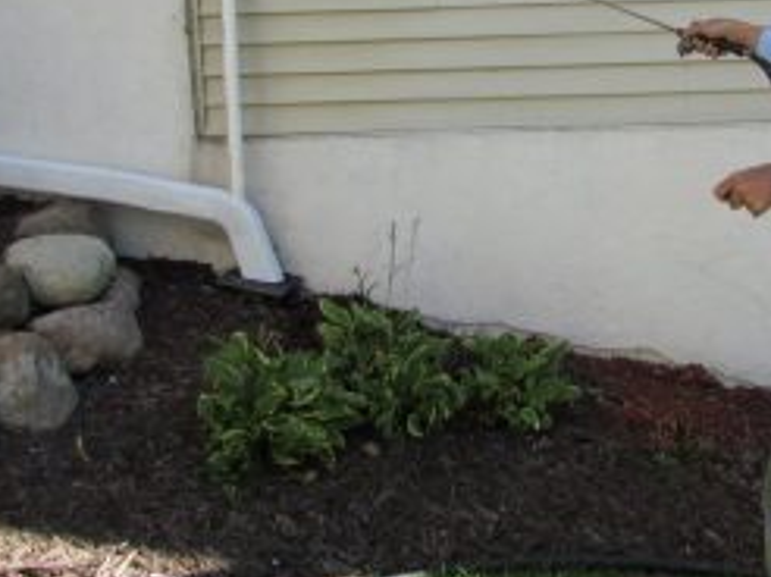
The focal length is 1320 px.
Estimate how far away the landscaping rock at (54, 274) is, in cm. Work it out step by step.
Edges: (4, 262), (115, 254)
Physical span ≈ 38.3 cm
Apparent span = √((115 − 4)² + (262 − 254)²) = 111 px
Depth = focal length × physical span / apparent span = 1320 × 38.3 / 111 = 455.5 cm
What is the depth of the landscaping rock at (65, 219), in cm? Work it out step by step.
Edges: (15, 228), (105, 228)
Physical span ≈ 34.0 cm
Apparent span = 105 − 15 = 90 px
Depth = focal length × physical span / apparent span = 1320 × 34.0 / 90 = 498.7 cm
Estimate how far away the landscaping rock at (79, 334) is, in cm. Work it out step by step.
Edges: (43, 338), (135, 312)
Physical span ≈ 31.6 cm
Apparent span = √((135 − 43)² + (338 − 312)²) = 96 px
Depth = focal length × physical span / apparent span = 1320 × 31.6 / 96 = 434.5 cm
